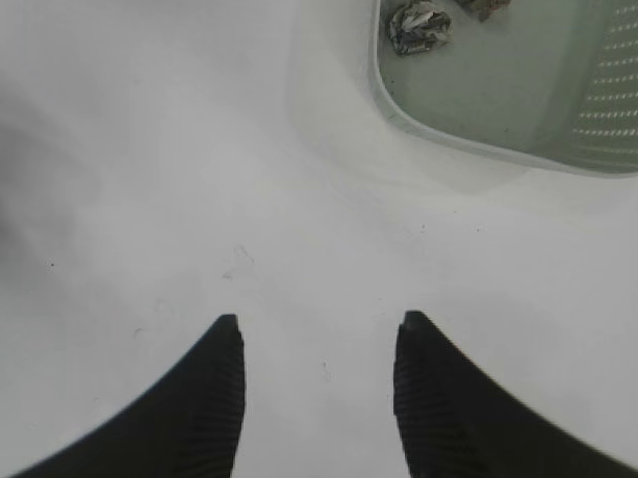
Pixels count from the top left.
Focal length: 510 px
How far is the surface at <603, 141> from me, looking through this camera?
A. 71 mm
B. 277 mm
C. 140 mm
Answer: B. 277 mm
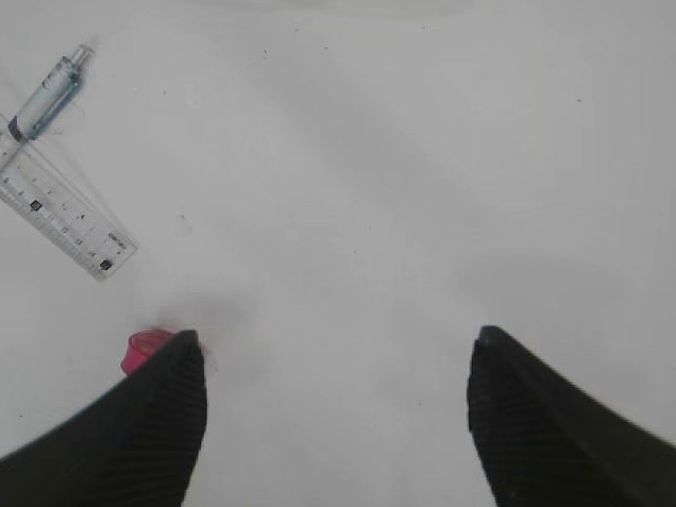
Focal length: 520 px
How far is the surface at <381, 383> from me, looking through this camera?
A. 582 mm
B. 109 mm
C. 333 mm
D. 191 mm
Answer: C. 333 mm
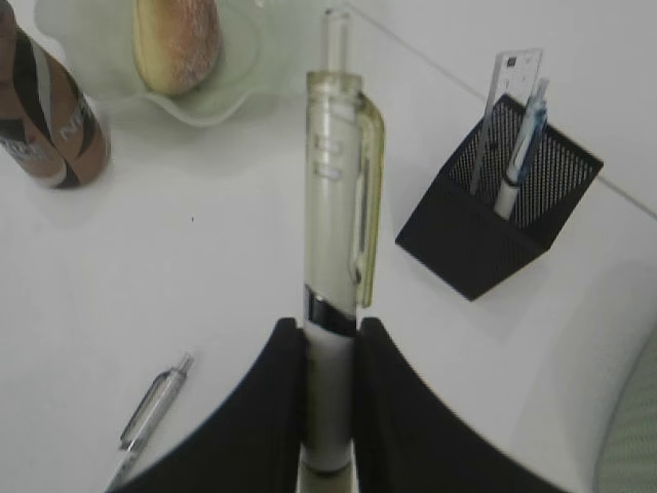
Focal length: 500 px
How far is the surface at <399, 167> from me, looking through this camera?
A. 240 mm
B. 407 mm
Answer: B. 407 mm
